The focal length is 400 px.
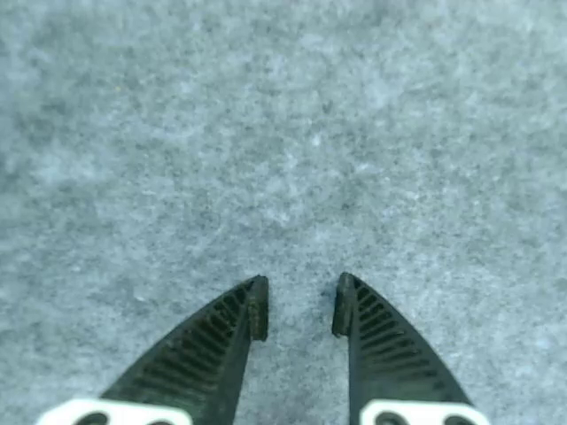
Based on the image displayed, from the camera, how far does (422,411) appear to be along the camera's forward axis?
0.237 feet

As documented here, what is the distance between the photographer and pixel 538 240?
0.420ft

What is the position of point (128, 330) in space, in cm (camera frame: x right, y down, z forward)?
(-4.9, 3.5, 11.9)

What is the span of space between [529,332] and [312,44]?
115 millimetres

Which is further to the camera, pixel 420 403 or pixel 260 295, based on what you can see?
pixel 260 295

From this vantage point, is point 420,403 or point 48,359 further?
point 48,359

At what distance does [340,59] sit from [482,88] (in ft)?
0.14

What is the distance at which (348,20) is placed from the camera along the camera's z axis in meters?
0.12

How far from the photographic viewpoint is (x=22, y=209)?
0.11 m

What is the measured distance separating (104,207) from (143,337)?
0.04 meters

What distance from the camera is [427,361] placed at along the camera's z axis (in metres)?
0.09

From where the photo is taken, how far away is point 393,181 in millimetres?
120

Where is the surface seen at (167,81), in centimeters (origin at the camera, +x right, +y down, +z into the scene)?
(-3.5, -3.7, 11.2)

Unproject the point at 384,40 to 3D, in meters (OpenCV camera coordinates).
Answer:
(0.026, -0.050, 0.116)

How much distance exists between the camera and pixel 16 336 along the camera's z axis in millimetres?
115

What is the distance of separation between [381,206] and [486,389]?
0.07m

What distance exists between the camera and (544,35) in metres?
0.12

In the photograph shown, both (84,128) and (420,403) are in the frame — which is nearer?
(420,403)

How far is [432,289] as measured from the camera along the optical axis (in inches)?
4.98

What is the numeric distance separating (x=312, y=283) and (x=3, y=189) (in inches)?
3.59

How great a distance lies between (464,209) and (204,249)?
8.0cm
